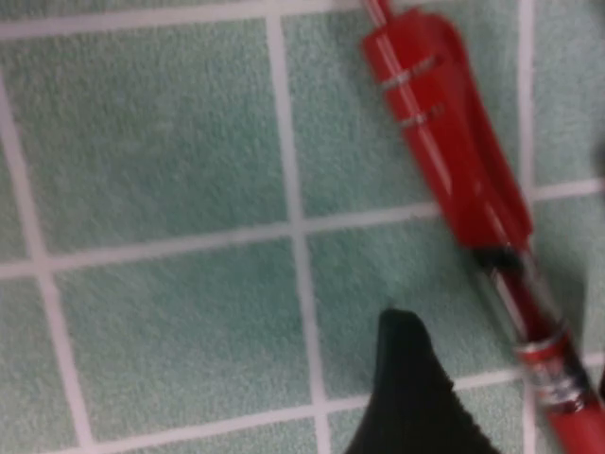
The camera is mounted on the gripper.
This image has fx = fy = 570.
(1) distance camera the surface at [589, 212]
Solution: 11.9 cm.
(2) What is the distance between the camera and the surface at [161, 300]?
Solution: 11.0 cm.
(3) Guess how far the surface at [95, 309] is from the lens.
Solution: 10.9 cm.
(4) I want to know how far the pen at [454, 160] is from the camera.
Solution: 9.9 cm.
